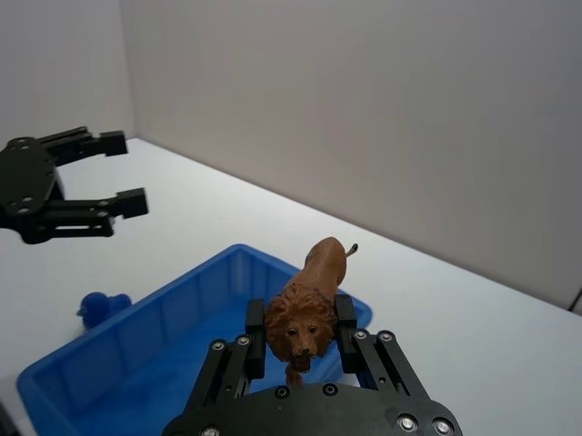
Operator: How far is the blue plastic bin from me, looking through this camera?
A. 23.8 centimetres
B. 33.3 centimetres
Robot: B.
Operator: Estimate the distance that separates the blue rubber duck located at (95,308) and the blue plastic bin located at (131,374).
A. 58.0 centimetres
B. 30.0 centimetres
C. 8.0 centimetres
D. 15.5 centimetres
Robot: C.
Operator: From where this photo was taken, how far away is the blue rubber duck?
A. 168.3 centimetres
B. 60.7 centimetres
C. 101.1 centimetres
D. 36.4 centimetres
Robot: D.
